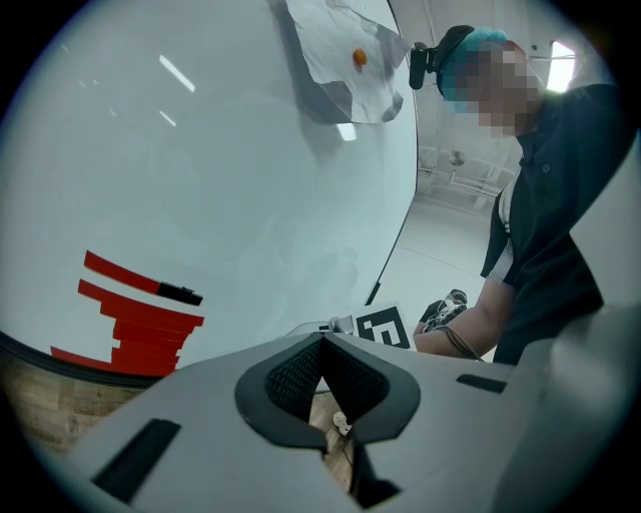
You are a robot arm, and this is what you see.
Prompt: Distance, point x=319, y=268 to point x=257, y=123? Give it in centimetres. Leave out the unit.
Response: 20.1

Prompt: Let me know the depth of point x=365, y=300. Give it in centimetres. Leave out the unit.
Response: 58.8

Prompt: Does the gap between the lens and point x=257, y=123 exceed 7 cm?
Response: Yes.

